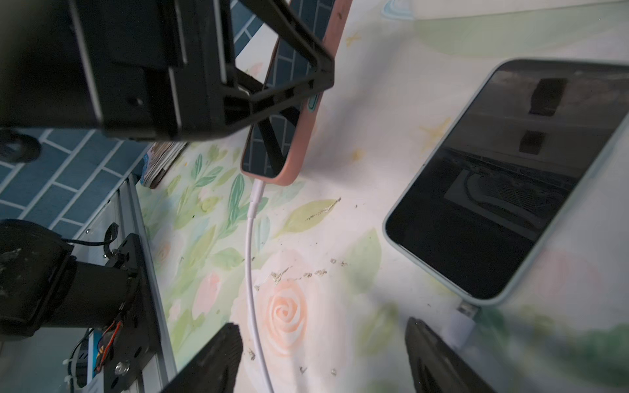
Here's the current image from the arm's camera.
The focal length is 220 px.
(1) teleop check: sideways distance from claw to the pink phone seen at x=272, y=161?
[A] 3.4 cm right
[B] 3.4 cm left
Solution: B
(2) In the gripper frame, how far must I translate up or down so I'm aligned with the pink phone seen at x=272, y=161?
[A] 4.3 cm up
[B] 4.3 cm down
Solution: A
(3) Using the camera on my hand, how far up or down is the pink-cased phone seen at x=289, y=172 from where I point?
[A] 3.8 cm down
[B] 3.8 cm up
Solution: B
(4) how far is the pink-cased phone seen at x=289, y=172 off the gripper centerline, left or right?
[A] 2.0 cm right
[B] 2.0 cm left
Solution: B
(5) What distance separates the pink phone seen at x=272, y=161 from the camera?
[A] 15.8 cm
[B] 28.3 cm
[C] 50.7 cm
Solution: A
